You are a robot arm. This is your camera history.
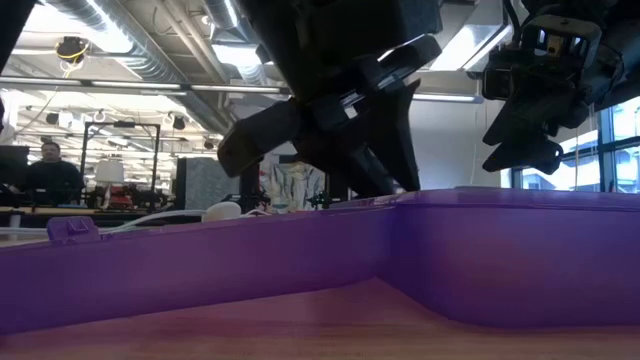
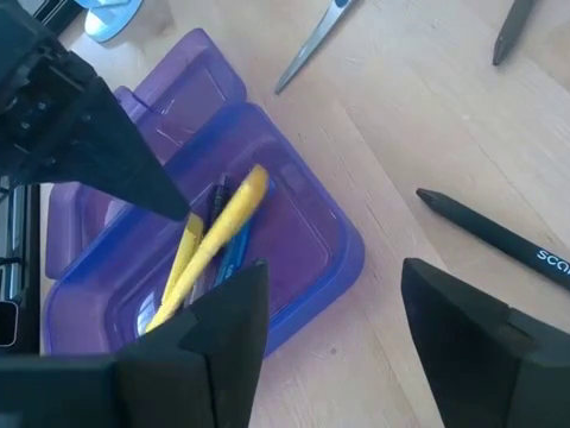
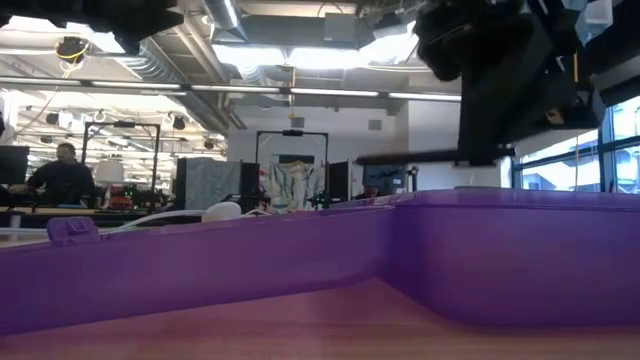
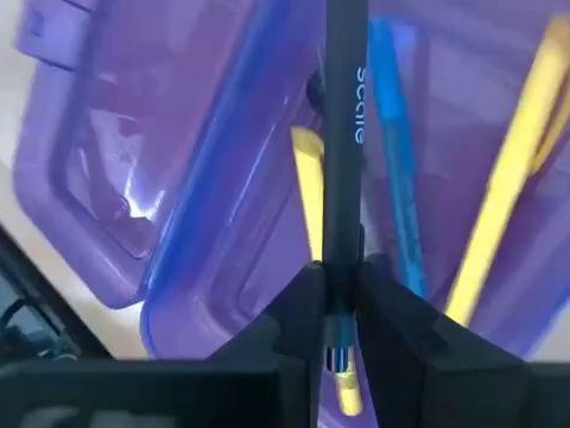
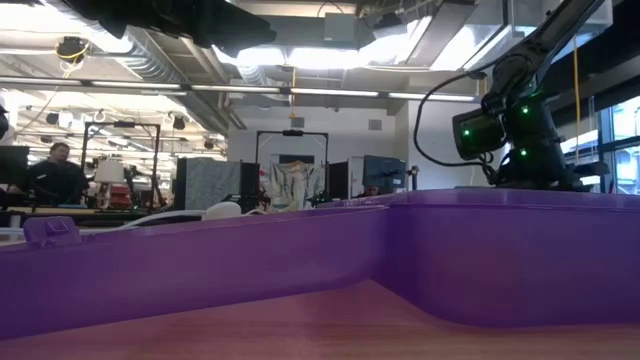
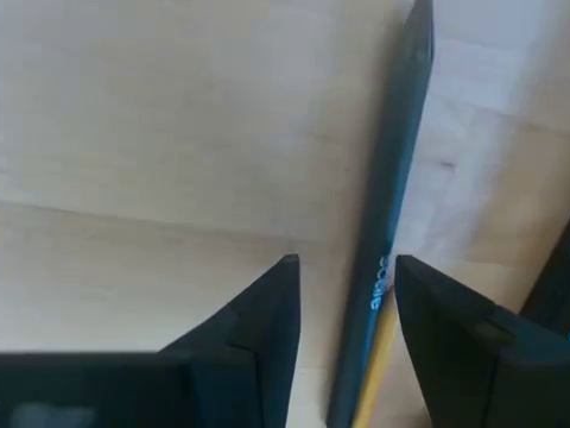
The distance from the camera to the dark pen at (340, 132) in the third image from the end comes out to 9.4 centimeters.
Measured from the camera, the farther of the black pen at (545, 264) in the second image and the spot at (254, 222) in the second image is the spot at (254, 222) in the second image.
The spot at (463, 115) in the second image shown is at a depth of 20.3 centimeters.
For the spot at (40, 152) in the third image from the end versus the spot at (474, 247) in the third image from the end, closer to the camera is the spot at (474, 247) in the third image from the end.
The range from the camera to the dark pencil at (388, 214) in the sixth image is 10.9 centimeters.
